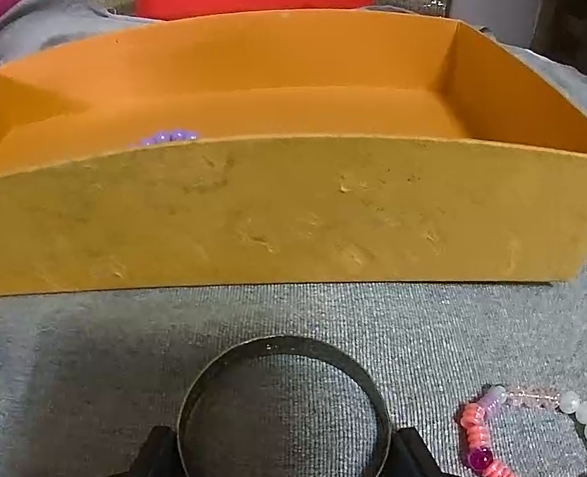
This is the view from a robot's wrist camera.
Compare the depth of the surface at (248, 235) and the surface at (165, 137); which is closer to the camera? The surface at (248, 235).
Need to know how much deeper the surface at (365, 301) is than the surface at (206, 201). About 0.021 m.
Answer this for the image: the surface at (354, 369) closer to the camera than the surface at (570, 115)? (Y/N) Y.
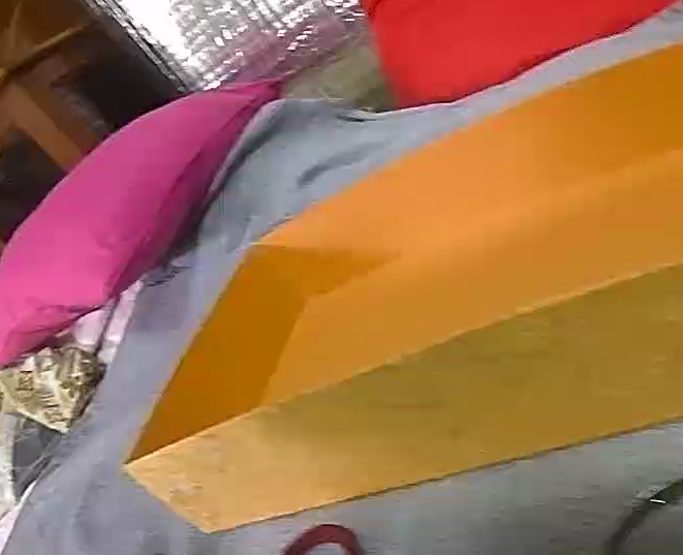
Compare the depth of the surface at (277, 504) and the surface at (527, 461); which is closer to the camera? The surface at (527, 461).
Need to know how much deeper the surface at (484, 55) is than the surface at (507, 342). About 0.542 m.
Answer this for the image: the surface at (534, 394) closer to the camera than the surface at (613, 2)? (Y/N) Y.
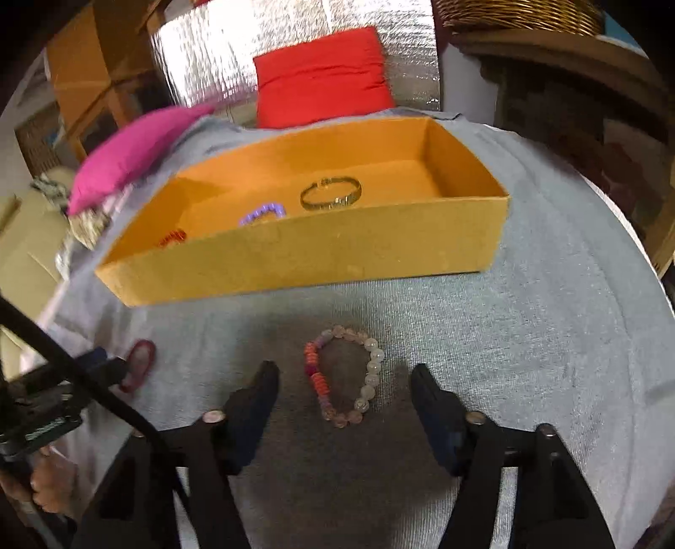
Compare the depth of the surface at (330, 177) and the surface at (314, 112); which is closer to the camera? The surface at (330, 177).
Need to know how much deeper the surface at (348, 198) is than the surface at (213, 346). About 0.064 m.
Answer this for the image: the surface at (382, 395) closer to the camera than the surface at (519, 199)? (Y/N) Y.
